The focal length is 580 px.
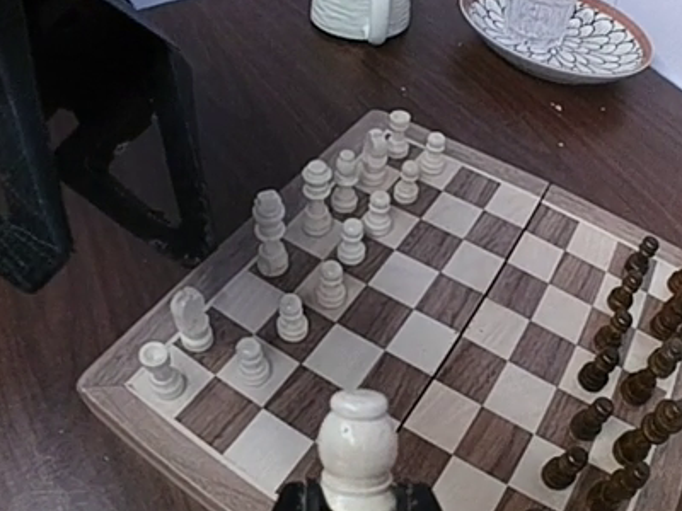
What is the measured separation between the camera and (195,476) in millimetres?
244

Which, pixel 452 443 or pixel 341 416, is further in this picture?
pixel 452 443

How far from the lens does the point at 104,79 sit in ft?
0.617

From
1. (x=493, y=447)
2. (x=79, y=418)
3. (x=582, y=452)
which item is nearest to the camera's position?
(x=582, y=452)

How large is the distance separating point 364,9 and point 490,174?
0.746 feet

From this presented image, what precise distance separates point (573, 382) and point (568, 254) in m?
0.090

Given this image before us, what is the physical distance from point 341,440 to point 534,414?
0.211 metres

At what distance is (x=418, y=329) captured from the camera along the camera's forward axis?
0.300m

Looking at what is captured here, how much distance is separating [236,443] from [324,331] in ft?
0.248

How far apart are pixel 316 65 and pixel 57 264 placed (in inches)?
17.27

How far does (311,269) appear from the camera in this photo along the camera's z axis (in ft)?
1.065

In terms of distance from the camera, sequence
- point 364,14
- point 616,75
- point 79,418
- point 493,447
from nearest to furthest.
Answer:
point 493,447, point 79,418, point 616,75, point 364,14

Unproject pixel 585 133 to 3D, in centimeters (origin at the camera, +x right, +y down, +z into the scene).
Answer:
(21.2, -10.2, 46.1)

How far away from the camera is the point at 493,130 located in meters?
0.455

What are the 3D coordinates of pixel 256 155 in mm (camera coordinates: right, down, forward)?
(-63, -73, 421)

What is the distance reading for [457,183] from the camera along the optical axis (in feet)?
1.228

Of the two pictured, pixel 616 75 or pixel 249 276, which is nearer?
pixel 249 276

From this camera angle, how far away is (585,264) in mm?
333

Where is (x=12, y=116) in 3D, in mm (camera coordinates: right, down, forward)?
(-64, -26, 98)

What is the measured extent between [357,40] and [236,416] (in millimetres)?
400

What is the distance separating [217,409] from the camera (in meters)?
0.267

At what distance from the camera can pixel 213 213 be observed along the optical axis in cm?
38.1

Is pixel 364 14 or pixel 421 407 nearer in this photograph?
pixel 421 407
